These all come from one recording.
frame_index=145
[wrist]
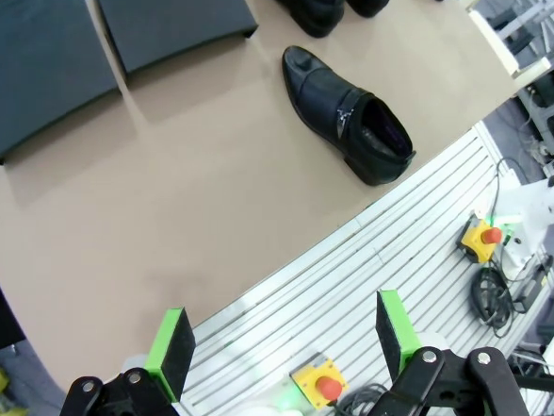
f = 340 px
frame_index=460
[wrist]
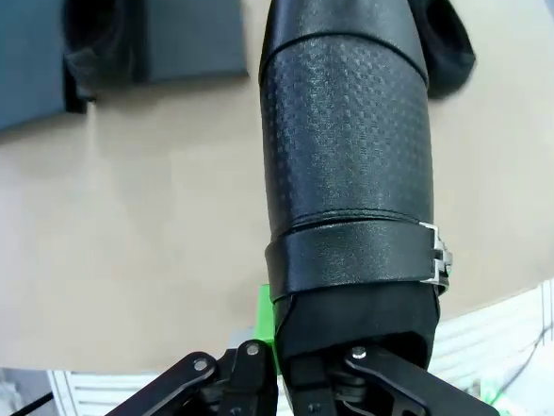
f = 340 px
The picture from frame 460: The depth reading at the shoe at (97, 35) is 26.3cm.
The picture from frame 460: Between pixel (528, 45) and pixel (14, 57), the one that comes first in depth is pixel (14, 57).
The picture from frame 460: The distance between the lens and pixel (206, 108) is 41.9cm.
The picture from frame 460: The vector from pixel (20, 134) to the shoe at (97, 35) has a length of 26.6cm.
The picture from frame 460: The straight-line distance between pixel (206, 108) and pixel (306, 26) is 32.6cm.
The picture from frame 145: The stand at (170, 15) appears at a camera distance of 43.3cm.
